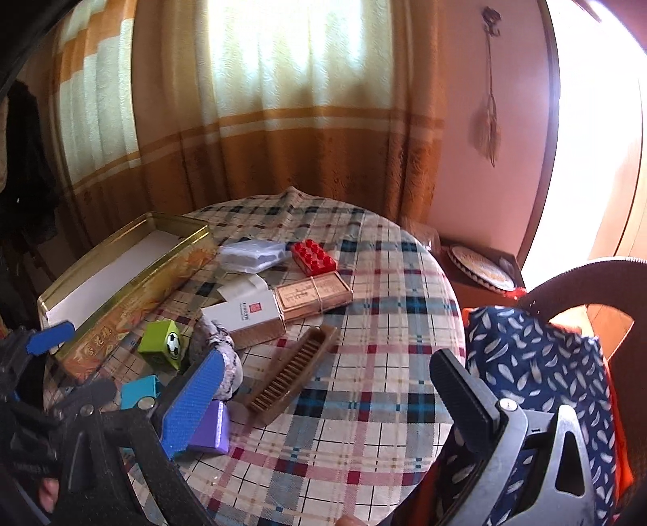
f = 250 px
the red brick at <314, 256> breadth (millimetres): 36
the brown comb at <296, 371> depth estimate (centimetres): 18.2
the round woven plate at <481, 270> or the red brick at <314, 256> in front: red brick
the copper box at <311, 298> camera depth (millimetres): 238
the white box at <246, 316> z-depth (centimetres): 21.2
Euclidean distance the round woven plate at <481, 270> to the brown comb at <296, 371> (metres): 0.674
